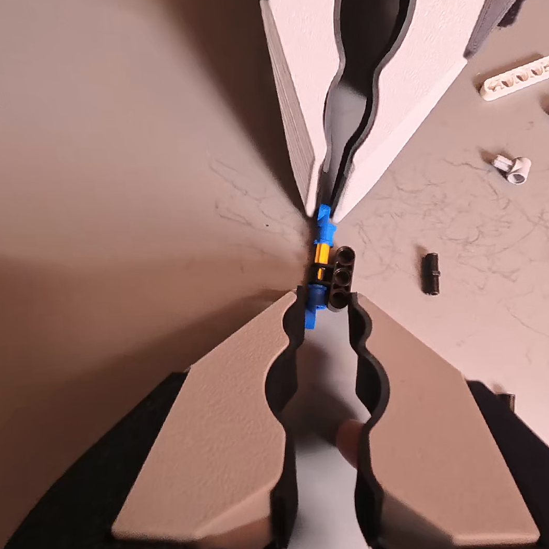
Prompt: Which of these is closer to the viewer: the yellow axle near (x=321, y=253) or the white beam near (x=518, y=77)?
Response: the yellow axle

Prompt: Which of these is closer to the viewer: the spot at pixel (x=515, y=10) or the spot at pixel (x=306, y=257)?
Response: the spot at pixel (x=306, y=257)

Prompt: Which of these is closer to the viewer: the spot at pixel (x=527, y=45) or the black holed beam near (x=342, y=275)?
Response: the black holed beam near (x=342, y=275)

Prompt: Which of these is closer to the viewer: the spot at pixel (x=309, y=95) or the spot at pixel (x=508, y=471)?
Response: the spot at pixel (x=508, y=471)

Prompt: I want to know how far the spot at pixel (x=458, y=286) is from the camera.
Response: 0.159 m

Prompt: need distance the yellow axle near (x=321, y=253) to the white beam near (x=518, y=77)
Response: 0.124 m

Prompt: 0.062 m: is the spot at pixel (x=311, y=348) farther than that from the camera?
Response: yes

